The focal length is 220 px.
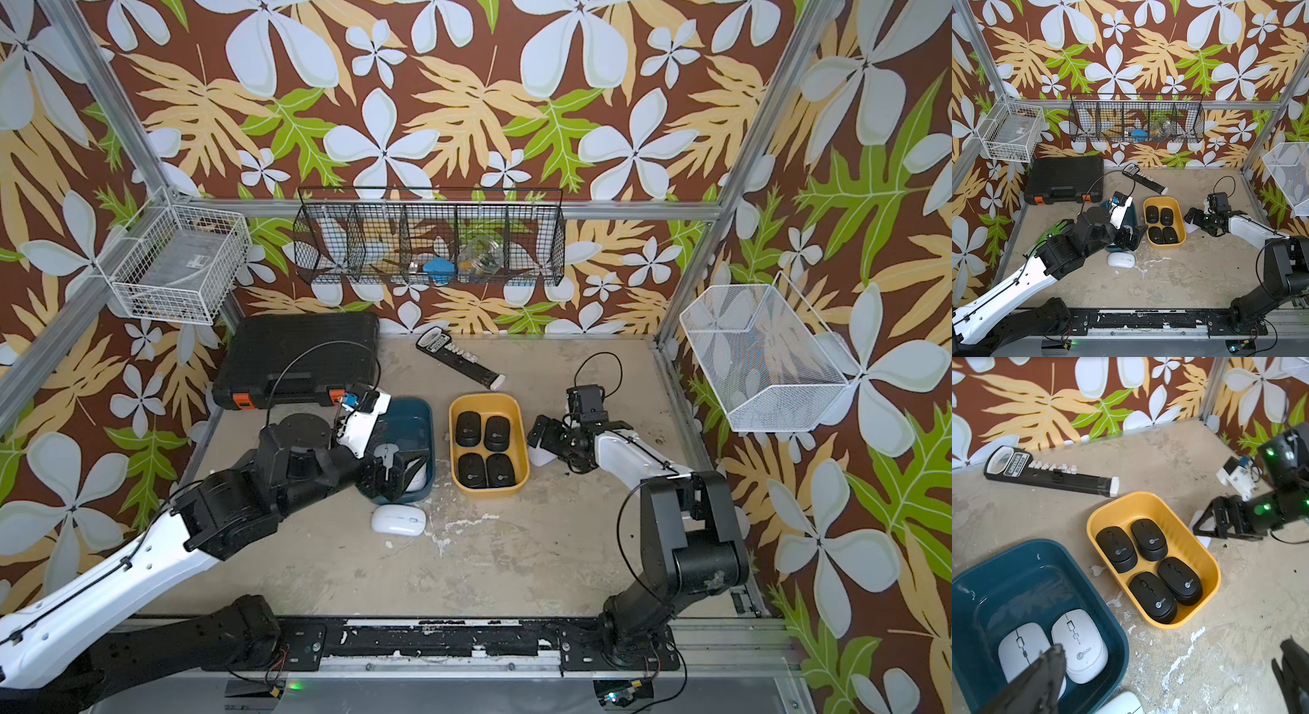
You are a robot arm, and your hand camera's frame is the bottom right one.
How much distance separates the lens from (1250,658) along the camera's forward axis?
360 millimetres

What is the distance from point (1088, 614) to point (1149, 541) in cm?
16.1

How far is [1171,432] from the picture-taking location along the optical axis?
698mm

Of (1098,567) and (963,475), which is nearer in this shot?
(1098,567)

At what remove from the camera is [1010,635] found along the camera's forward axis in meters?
0.36

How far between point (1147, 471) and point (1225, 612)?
1.252 feet

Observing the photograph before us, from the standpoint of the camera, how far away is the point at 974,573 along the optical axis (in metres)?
0.37

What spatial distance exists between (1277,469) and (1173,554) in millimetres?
250

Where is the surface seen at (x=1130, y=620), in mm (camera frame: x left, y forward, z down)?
(-4, 394, 137)

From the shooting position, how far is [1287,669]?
0.08 metres

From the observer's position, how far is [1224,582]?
1.424 ft

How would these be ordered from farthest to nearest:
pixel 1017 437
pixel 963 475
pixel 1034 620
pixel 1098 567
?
pixel 1017 437, pixel 963 475, pixel 1098 567, pixel 1034 620

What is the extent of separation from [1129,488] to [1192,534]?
21.1 centimetres

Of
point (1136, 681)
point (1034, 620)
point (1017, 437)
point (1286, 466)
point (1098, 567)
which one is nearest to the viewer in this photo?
point (1286, 466)

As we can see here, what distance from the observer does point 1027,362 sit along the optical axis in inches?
18.78

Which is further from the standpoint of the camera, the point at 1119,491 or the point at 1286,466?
the point at 1119,491

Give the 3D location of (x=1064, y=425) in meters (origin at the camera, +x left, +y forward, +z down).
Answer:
(0.159, 0.607, -0.266)

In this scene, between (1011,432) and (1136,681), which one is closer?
(1136,681)

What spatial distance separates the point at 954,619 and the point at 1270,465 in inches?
18.68

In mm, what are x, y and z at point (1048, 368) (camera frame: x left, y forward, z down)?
(163, 500, -327)

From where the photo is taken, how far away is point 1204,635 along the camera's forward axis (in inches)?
14.97

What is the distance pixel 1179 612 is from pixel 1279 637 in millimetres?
208

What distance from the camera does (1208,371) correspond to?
68.3cm
